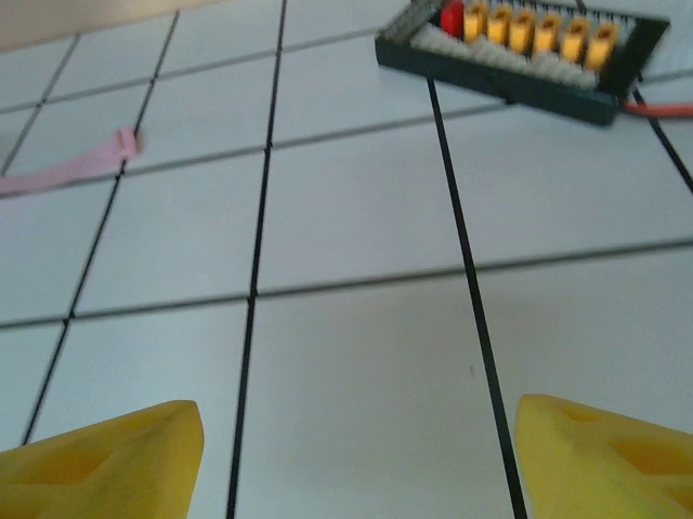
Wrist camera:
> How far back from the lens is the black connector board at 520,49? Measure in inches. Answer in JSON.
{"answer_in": 9.1}
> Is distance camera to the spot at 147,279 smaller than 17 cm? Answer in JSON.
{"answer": false}
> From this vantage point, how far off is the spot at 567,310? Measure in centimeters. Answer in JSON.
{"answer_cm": 16.8}
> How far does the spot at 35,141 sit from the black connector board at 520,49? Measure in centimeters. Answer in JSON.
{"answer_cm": 33.5}
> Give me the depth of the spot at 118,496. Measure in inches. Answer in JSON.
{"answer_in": 2.5}
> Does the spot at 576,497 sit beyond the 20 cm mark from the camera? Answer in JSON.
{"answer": false}
